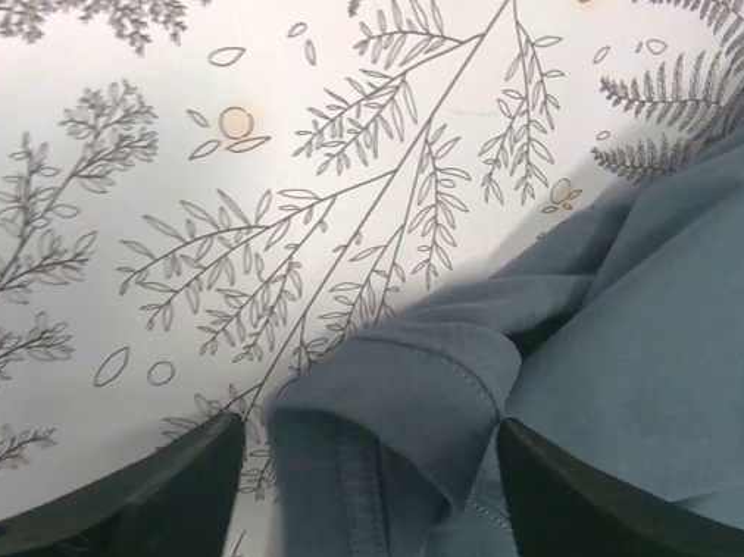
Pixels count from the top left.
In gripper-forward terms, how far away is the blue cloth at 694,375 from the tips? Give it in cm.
1.9 cm

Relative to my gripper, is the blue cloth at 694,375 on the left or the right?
right

